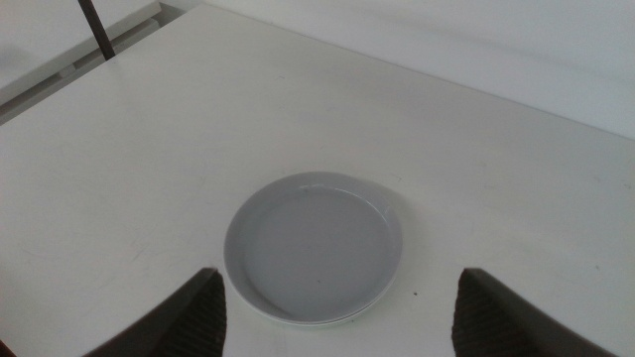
I want the one farther from the camera, the dark post at <94, 29> or the spot at pixel <333, 145>.
=> the dark post at <94, 29>
Nearer to camera: the spot at pixel <113, 172>, or the spot at pixel <535, 212>?
=> the spot at pixel <535, 212>
How far is the spot at pixel <403, 101> away from the dark post at <94, 29>?
=> about 51.7 cm
Which one is closer to the lens, the spot at pixel <403, 101> or the spot at pixel <75, 267>, in this image?
=> the spot at pixel <75, 267>
I'd like the distance from the camera to the spot at pixel <573, 287>.
=> about 42.3 cm
Using depth, how far is the spot at pixel <573, 287> from the spot at pixel <75, 267>?
=> about 50.4 cm
If I'm looking through this camera, how far away is the spot at pixel <378, 290>?
=> about 42.8 cm
